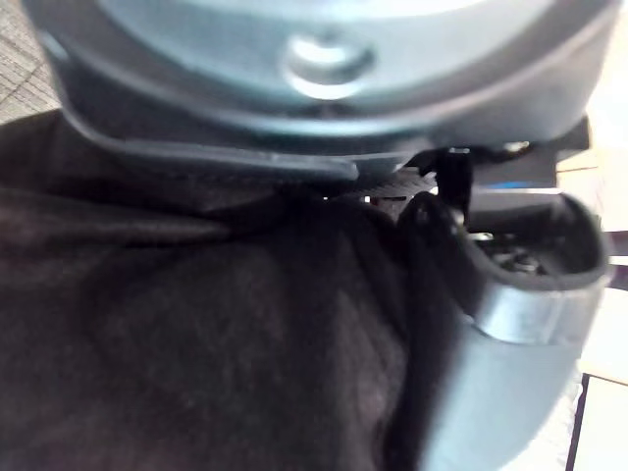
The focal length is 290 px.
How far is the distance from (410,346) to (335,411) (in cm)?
2.0

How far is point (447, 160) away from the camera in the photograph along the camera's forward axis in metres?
0.060

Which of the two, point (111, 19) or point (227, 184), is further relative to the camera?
point (227, 184)

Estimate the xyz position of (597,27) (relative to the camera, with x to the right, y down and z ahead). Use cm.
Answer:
(3.7, -3.1, 3.9)

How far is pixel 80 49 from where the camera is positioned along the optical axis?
0.132 feet

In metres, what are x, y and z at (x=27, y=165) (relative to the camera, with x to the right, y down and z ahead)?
(-0.063, -0.018, 0.060)

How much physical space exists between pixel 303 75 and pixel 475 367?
0.057m

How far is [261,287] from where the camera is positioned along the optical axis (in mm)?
63

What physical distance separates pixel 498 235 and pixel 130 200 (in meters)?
0.079

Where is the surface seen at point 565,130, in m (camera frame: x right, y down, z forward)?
(0.044, -0.022, 0.053)

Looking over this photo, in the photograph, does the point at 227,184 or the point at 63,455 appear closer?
the point at 63,455

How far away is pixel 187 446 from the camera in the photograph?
4.7 centimetres

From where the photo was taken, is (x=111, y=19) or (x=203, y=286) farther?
(x=203, y=286)

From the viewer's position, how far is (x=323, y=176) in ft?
0.202

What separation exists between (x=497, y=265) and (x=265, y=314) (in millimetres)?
45

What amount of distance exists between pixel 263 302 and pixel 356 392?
1.02 inches

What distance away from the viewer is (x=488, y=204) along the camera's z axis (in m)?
0.056

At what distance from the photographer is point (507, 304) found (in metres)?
0.047

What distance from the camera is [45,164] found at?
0.061m

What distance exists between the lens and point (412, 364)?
0.061 meters

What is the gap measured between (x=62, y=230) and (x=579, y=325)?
98 millimetres
